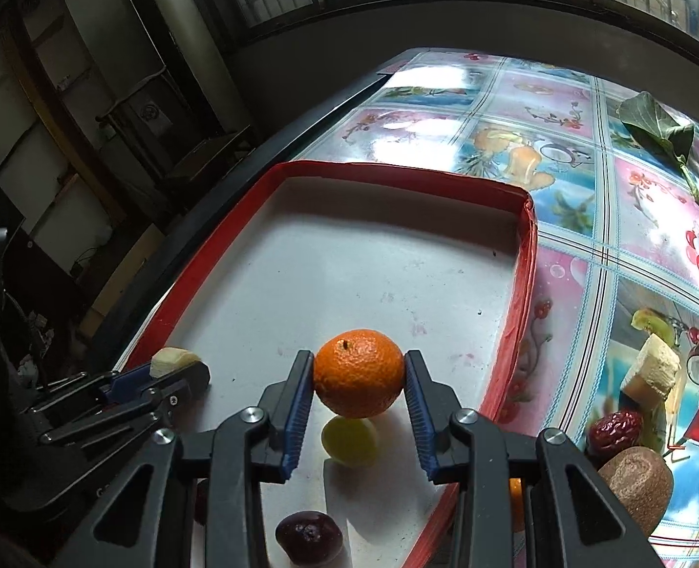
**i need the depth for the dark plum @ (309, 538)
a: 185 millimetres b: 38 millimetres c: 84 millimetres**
c

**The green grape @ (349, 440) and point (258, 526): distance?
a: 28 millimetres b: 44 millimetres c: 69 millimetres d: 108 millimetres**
c

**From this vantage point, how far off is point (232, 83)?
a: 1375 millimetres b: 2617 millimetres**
a

